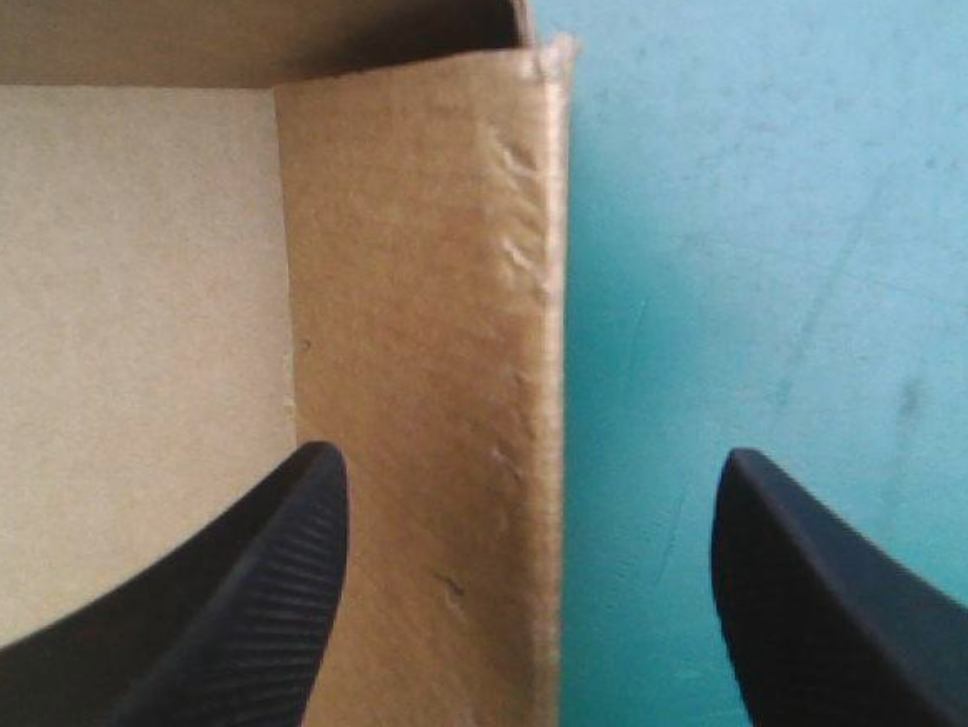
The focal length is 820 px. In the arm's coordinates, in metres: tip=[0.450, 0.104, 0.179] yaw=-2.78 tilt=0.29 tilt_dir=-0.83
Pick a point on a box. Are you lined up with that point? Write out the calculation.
Box: pixel (280, 159)
Where the gripper would land: (563, 376)
Error right in the picture ≈ -0.073 m
Error up in the picture ≈ 0.055 m
Picture right, in the arm's axes = (cos(yaw), sin(yaw)) = (cos(-2.78), sin(-2.78)) = (-0.935, -0.354)
Picture up, in the arm's axes = (-sin(yaw), cos(yaw)) = (0.354, -0.935)
Move = error right × picture right + error up × picture up = -0.073 × (-0.935, -0.354) + 0.055 × (0.354, -0.935) = (0.088, -0.026) m
New position = tip + move = (0.450, 0.104) + (0.088, -0.026) = (0.538, 0.078) m
Length of the move = √(0.088² + (-0.026)²) = 0.092 m
Lined up (within 0.02 m)? 0.092 ≥ 0.02, so no
